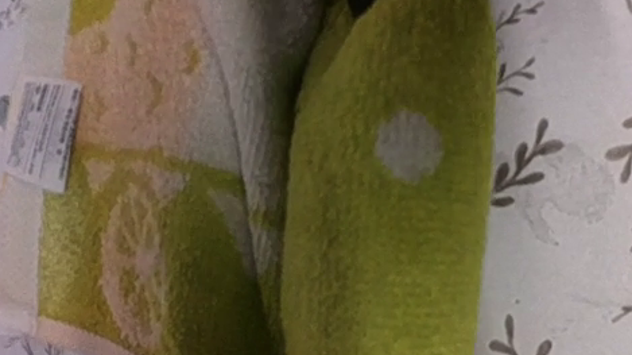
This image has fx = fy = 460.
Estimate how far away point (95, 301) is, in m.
0.094
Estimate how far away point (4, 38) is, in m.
0.137
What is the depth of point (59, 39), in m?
0.107
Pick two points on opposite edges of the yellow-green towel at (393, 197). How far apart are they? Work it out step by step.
True span: about 3.1 cm
Edge pixels: (288, 191), (490, 204)
Span in the image = sqrt((490 - 288)^2 + (204 - 191)^2) = 202 px
